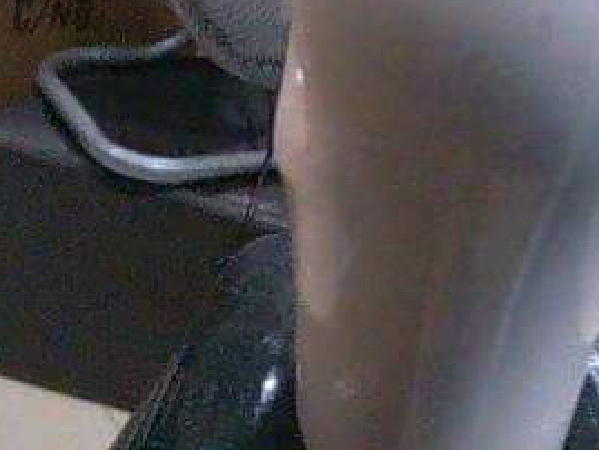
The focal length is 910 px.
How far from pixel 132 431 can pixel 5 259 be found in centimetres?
87.5

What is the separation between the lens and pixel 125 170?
0.821m

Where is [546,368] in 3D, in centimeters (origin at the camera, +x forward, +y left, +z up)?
(5.6, -1.5, -0.9)

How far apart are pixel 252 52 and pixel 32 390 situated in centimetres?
44.2

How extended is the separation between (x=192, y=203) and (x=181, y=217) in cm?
1.9

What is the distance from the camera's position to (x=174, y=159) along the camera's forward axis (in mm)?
824

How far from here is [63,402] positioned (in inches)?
38.74

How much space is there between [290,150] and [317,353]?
0.013m

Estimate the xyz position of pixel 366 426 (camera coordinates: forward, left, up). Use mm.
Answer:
(59, -4, -13)

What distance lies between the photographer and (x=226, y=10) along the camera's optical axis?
0.785 meters

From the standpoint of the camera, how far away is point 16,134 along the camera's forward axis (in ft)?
2.758

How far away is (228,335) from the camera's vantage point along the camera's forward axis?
67 millimetres

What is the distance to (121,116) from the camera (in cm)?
87.6

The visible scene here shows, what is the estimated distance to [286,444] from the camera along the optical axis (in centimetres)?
6.2

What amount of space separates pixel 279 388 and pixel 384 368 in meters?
0.011

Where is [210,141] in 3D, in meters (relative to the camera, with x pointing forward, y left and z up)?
(0.881, 0.086, 0.081)

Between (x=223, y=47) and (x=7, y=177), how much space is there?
0.235 m

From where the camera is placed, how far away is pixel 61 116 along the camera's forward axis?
0.859 meters
